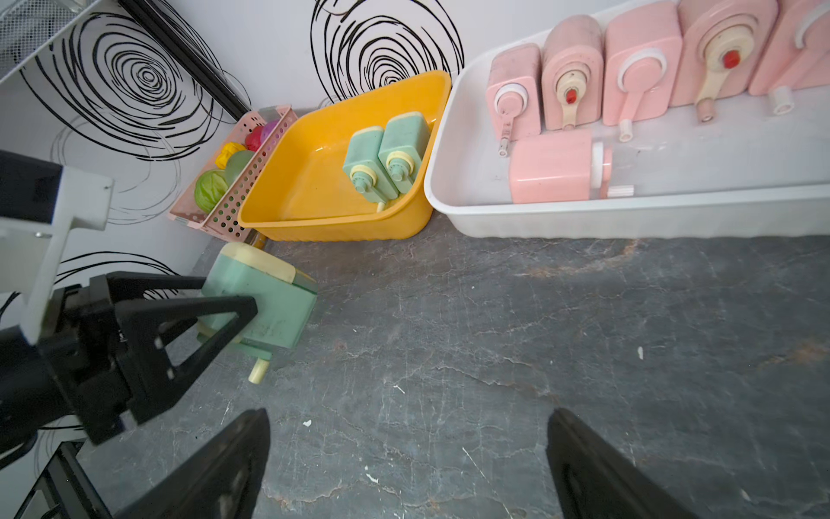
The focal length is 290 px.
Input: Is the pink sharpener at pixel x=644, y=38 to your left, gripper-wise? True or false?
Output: False
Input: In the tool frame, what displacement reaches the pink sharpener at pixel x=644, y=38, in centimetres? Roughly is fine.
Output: right by 21 / up by 14 / forward by 25
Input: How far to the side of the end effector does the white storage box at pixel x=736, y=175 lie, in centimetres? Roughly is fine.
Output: right by 28
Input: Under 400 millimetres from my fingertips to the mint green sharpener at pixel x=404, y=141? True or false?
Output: True
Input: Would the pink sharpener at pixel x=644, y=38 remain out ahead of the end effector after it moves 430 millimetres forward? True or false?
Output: False
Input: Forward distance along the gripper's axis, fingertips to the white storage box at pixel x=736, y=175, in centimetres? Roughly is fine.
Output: 19
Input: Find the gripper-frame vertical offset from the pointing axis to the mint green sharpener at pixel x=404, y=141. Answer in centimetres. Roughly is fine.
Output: up by 5
